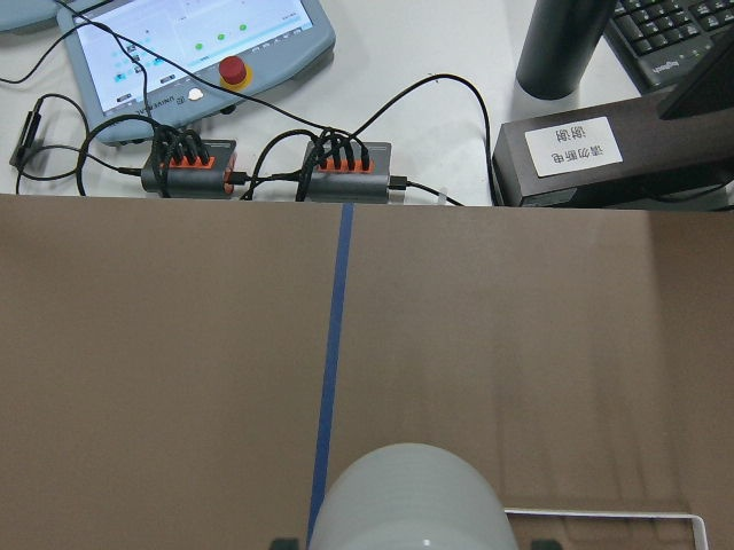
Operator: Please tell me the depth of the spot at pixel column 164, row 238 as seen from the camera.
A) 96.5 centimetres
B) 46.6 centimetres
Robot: B) 46.6 centimetres
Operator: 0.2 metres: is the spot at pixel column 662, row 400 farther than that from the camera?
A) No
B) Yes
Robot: B) Yes
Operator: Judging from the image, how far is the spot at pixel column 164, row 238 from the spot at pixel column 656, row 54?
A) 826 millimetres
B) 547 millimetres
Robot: B) 547 millimetres
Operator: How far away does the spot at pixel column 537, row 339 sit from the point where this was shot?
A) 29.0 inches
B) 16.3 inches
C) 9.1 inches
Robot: B) 16.3 inches
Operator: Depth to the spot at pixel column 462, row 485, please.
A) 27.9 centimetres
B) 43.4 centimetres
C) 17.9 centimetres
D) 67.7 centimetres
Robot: C) 17.9 centimetres
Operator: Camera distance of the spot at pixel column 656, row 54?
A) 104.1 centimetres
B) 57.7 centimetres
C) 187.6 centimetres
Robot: B) 57.7 centimetres
